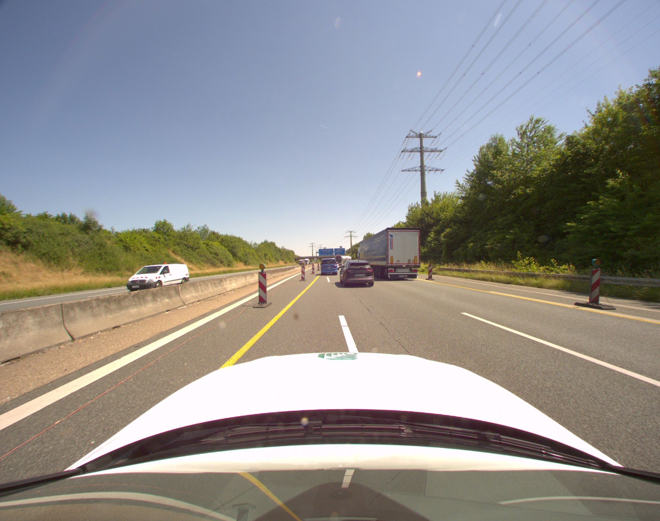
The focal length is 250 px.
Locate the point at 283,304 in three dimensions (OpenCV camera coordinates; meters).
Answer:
(-1.83, 1.60, 8.86)

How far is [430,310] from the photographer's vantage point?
7.38m

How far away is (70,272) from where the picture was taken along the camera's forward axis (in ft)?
87.4

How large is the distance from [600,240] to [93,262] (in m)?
45.8

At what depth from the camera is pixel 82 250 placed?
1166 inches

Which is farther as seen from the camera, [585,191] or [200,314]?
[585,191]

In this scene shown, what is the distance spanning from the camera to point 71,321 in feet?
16.9

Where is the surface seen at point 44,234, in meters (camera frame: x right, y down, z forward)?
(-31.74, -2.64, 27.05)

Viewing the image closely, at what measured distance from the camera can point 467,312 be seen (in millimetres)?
7078

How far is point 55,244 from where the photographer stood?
27389 millimetres

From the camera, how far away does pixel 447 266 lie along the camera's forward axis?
84.0 ft

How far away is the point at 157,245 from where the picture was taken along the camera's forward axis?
144 feet

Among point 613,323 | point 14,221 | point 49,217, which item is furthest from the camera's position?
point 49,217

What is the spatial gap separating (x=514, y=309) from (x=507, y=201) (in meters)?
22.6

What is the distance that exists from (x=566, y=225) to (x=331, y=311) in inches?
687

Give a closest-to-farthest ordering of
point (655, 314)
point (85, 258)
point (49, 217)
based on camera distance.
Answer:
point (655, 314) < point (85, 258) < point (49, 217)

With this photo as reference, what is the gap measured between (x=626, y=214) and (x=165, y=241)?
59120 mm

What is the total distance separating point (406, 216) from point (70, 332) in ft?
192

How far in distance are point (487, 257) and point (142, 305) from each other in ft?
87.1

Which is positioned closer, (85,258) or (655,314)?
(655,314)

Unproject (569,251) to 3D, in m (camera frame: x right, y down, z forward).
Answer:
(15.46, -0.50, 16.27)

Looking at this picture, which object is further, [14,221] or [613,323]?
[14,221]

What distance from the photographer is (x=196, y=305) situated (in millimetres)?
9053
